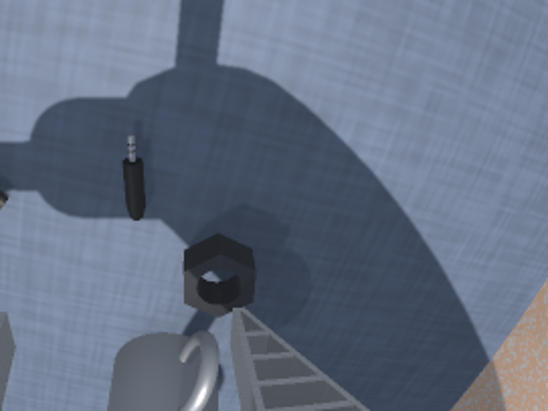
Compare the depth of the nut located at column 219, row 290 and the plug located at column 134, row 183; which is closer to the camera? The plug, I think.
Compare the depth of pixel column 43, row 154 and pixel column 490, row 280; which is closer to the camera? Pixel column 43, row 154, I think.
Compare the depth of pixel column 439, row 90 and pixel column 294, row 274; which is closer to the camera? Pixel column 439, row 90, I think.
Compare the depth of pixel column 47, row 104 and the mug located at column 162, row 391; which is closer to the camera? Pixel column 47, row 104, I think.
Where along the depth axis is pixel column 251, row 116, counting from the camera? Maybe 24.9 cm.
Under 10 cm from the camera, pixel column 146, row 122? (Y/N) N
